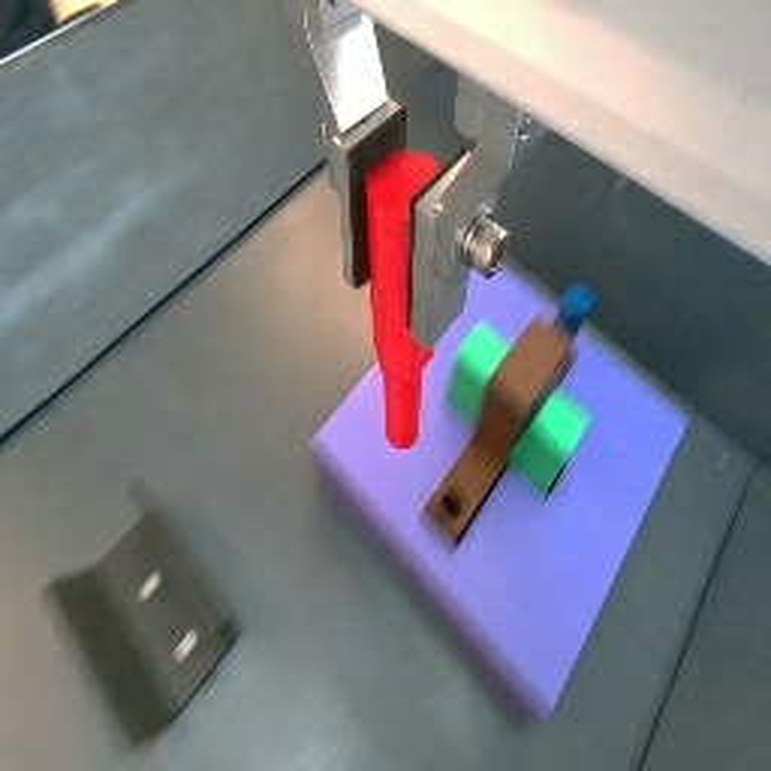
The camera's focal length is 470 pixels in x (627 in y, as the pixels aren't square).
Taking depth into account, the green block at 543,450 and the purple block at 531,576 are 7.1 cm apart.
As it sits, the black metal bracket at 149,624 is 4.6 cm tall.
